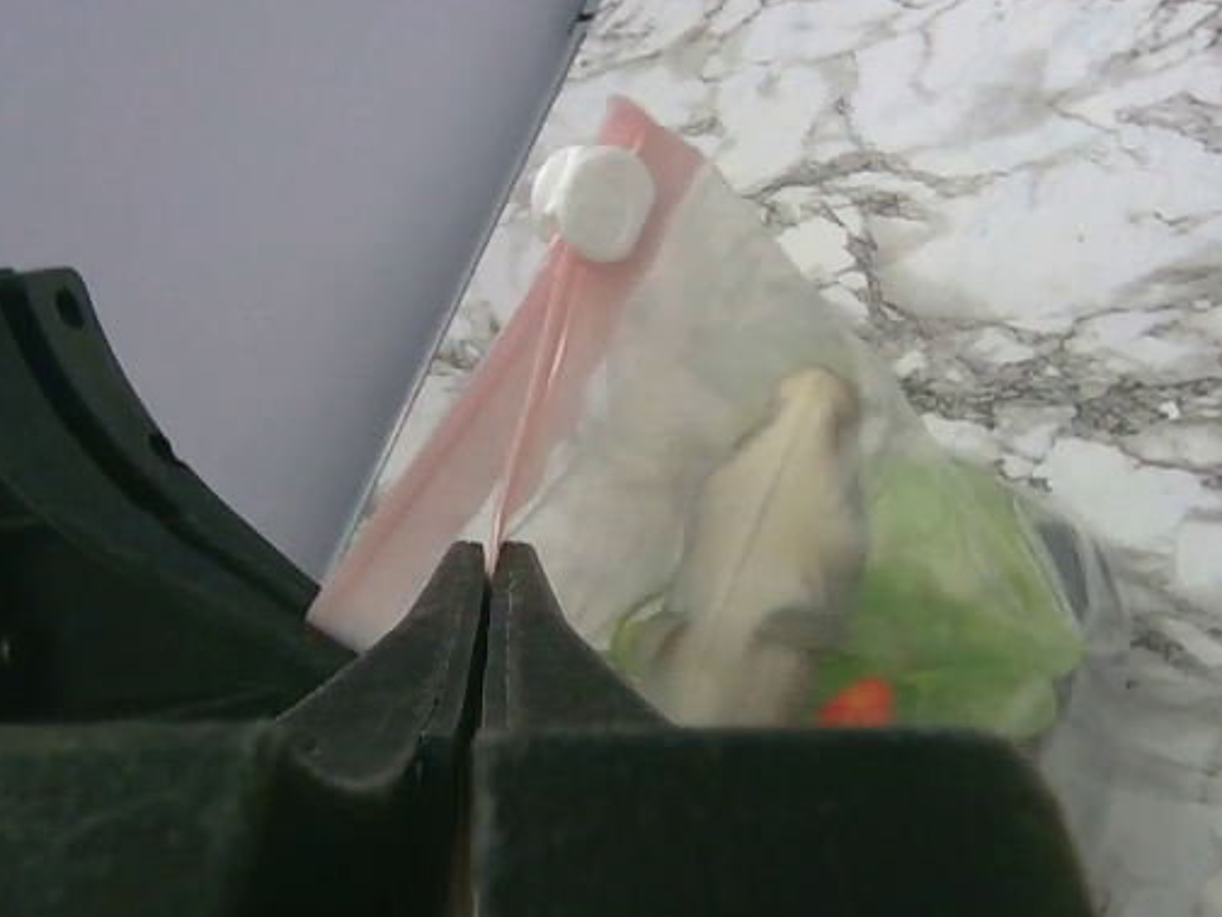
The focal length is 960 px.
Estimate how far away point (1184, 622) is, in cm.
35.0
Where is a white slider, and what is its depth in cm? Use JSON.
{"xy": [604, 200], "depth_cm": 13.3}
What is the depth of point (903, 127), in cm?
51.2
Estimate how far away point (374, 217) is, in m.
0.709
